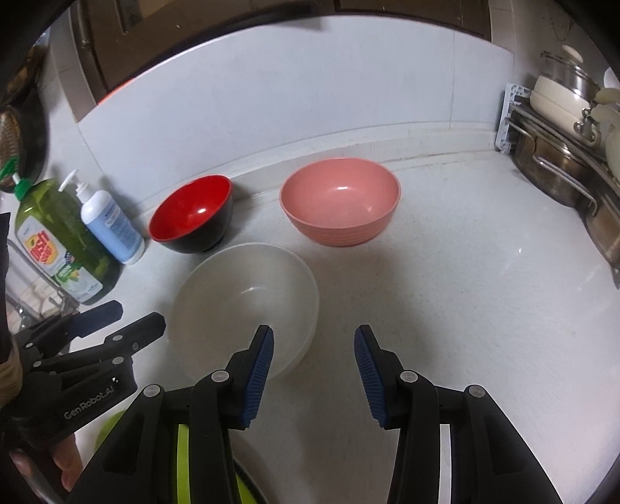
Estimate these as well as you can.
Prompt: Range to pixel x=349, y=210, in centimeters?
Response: 26.4

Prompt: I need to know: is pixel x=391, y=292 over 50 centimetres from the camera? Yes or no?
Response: no

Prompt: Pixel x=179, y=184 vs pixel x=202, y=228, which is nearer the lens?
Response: pixel x=202, y=228

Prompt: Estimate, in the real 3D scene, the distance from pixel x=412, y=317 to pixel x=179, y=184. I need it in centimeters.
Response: 33.9

